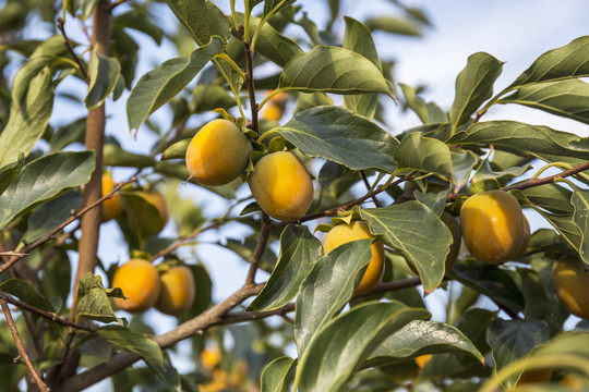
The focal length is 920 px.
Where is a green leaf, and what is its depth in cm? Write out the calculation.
Pixel: (340, 138)
Edges: (273, 129), (393, 152)
Size in the image = √((393 − 273)² + (152 − 129)²) = 122 px
Actual size ≈ 10.5 cm
Depth = focal length × actual size ÷ size in the image = 920 × 10.5 ÷ 122 = 79.2 cm
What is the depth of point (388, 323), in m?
0.657
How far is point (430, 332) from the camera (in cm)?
73.2
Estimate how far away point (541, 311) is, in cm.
95.9
